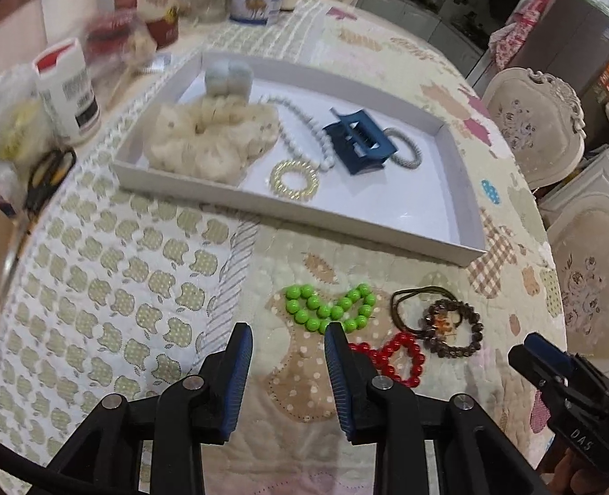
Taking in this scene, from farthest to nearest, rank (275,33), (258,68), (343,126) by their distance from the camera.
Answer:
(275,33) → (258,68) → (343,126)

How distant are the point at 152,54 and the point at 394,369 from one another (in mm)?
453

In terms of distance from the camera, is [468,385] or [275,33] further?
[275,33]

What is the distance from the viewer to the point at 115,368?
13.7 centimetres

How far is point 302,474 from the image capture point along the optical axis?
13.9 cm

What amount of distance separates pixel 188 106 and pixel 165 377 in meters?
0.22

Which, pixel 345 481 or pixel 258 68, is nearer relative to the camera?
pixel 345 481

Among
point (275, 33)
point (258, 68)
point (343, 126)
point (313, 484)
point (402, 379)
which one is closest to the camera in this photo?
point (313, 484)

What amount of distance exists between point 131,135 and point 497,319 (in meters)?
0.39

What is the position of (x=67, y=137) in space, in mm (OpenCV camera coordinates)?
(-237, -117, 186)

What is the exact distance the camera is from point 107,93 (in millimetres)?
228

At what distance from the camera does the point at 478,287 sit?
247 millimetres

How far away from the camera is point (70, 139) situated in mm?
189

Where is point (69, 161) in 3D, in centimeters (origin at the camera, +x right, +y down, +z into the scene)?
(-22.6, -8.9, 18.6)

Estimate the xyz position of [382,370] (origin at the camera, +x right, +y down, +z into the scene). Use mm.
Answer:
(58, 89, 182)

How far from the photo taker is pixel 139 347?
0.15m

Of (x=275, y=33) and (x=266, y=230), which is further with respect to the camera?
(x=275, y=33)

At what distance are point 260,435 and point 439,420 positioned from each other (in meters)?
0.13

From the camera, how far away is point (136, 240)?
17.9 centimetres

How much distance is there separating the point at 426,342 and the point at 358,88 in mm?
296

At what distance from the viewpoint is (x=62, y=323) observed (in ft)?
0.44

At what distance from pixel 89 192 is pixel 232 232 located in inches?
5.28

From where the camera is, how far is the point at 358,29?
20.43 inches
